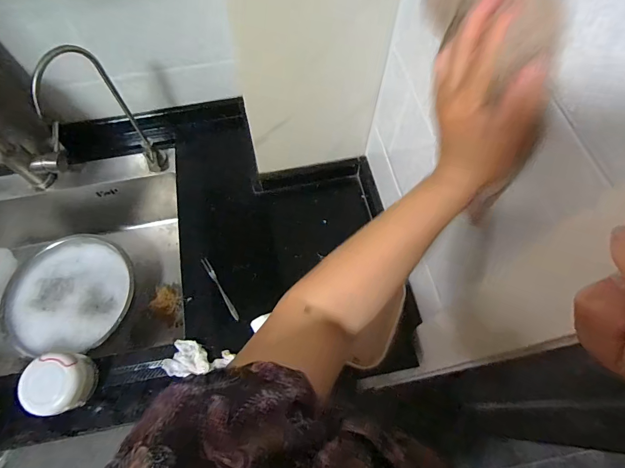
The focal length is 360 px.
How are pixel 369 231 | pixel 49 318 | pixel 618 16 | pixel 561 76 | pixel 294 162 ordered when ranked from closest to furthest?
1. pixel 618 16
2. pixel 561 76
3. pixel 369 231
4. pixel 294 162
5. pixel 49 318

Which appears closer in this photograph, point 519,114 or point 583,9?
point 583,9

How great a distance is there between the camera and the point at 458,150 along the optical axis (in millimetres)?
291

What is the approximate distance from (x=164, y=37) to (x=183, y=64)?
5.7 centimetres

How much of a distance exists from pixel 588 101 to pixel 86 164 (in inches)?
33.58

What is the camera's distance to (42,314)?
2.376ft

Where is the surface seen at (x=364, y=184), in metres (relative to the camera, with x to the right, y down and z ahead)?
(0.102, -0.099, 0.725)

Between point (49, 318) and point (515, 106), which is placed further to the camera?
point (49, 318)

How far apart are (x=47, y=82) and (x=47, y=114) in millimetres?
60

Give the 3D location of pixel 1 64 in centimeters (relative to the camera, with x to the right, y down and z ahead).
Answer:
(-52.4, -28.6, 58.4)

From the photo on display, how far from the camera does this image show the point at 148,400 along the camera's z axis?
69.1 cm

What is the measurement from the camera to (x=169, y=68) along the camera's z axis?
2.285 feet

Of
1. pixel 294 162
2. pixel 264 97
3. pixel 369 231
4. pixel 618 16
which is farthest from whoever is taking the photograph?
pixel 294 162

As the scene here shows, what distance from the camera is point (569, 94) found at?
0.797 feet

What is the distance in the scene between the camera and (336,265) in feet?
1.140

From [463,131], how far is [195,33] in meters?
0.610

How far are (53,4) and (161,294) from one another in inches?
21.90

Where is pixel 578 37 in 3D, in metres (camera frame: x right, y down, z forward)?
(0.163, -0.121, 0.229)

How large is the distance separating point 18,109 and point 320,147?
56.1 cm

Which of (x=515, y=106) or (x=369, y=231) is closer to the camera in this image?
(x=515, y=106)

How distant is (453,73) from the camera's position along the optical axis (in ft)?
0.917

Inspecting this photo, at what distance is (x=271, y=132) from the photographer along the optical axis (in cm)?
60.1

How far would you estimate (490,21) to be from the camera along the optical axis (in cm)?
25.3
